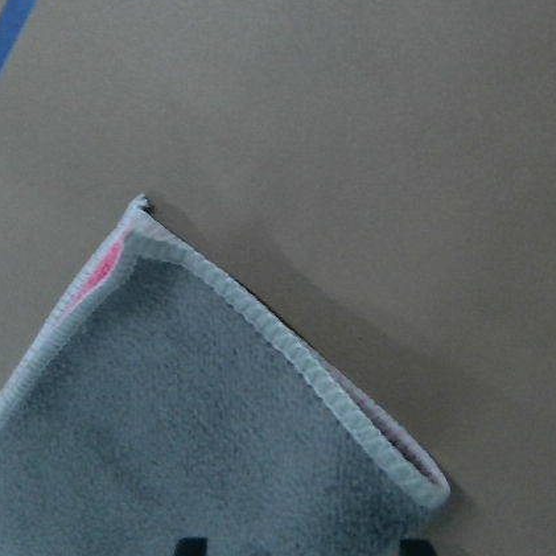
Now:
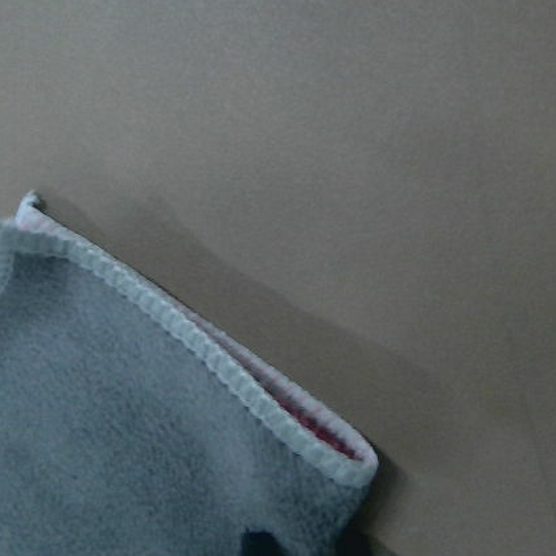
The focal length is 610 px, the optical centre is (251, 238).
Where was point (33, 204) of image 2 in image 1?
[144, 207]
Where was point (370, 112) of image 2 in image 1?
[490, 174]
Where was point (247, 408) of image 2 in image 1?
[339, 422]
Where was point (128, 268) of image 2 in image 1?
[236, 281]
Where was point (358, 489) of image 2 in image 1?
[430, 510]
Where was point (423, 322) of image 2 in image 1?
[510, 370]
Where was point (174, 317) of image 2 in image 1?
[279, 331]
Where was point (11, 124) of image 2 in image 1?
[128, 126]
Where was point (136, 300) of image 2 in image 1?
[242, 311]
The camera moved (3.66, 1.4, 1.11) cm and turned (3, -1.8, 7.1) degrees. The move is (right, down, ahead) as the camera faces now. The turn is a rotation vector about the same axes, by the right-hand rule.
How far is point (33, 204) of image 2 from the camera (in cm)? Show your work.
Match in image 1: (144, 207)
Lens distortion: small
Without the rotation = (144, 207) rotated by (-3, 1.8, -7.1) degrees = (163, 251)
Parallax in x = 163 - 33 = 130 px
Pixels from centre = 163 - 251 = -88 px
Depth = (focal length × move right - pixels from centre × move ahead) / parallax = (610 × 3.66 - (-88) × 1.11) / 130 = (2232.6 - (-97.68)) / 130 = 2330.28 / 130 = 17.9 cm
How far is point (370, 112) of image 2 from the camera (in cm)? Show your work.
Match in image 1: (490, 174)
Lens distortion: small
Without the rotation = (490, 174) rotated by (-3, 1.8, -7.1) degrees = (503, 175)
Parallax in x = 503 - 370 = 133 px
Pixels from centre = 503 - 251 = 252 px
Depth = (focal length × move right - pixels from centre × move ahead) / parallax = (610 × 3.66 - 252 × 1.11) / 133 = (2232.6 - 279.72) / 133 = 1952.88 / 133 = 14.7 cm
